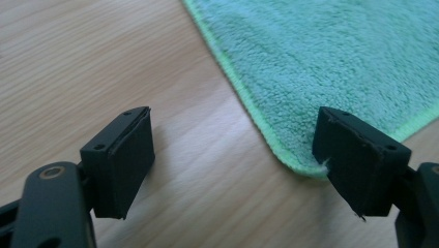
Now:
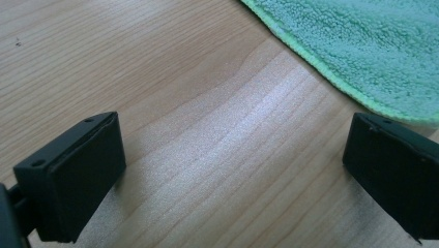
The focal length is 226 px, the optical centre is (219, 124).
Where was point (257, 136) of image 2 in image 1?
[228, 158]
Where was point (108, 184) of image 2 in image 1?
on the gripper
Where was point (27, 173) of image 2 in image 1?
on the gripper
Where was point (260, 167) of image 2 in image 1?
[229, 190]
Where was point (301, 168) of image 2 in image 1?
[269, 192]
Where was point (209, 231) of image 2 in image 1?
out of view
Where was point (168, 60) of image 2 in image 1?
[146, 77]
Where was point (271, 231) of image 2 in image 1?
out of view
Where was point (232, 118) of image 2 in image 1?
[205, 139]
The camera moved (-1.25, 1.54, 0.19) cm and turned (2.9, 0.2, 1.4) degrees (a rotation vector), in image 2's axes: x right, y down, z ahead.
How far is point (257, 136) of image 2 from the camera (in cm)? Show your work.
In image 1: (228, 158)
Lens distortion: small
Corrected for the turn = (228, 158) rotated by (-2.9, -0.2, -1.4) degrees = (228, 170)
Parallax in y = 170 − 136 = 34 px
Pixels from centre = 170 − 124 = 46 px
Depth = (focal length × move down − pixels from centre × move ahead) / parallax = (226 × 1.54 − 46 × 0.19) / 34 = (348.04 − 8.74) / 34 = 339.3 / 34 = 10.0 cm
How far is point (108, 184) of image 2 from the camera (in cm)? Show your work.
In image 1: it moves with the camera, so can't triangulate
Depth ≈ 7.4 cm
